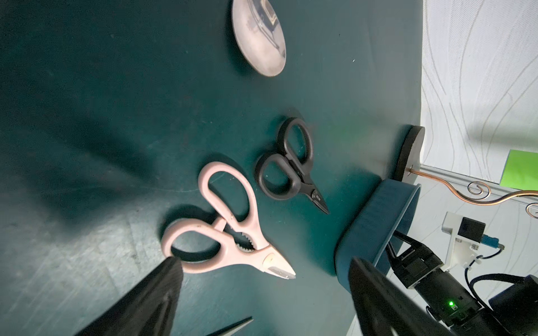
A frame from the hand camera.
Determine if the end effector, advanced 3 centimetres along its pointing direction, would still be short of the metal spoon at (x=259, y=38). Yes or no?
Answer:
yes
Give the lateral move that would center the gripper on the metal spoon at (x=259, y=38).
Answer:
left 0.4 centimetres
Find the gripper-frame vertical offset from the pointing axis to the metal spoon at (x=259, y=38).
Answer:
up 10.0 centimetres
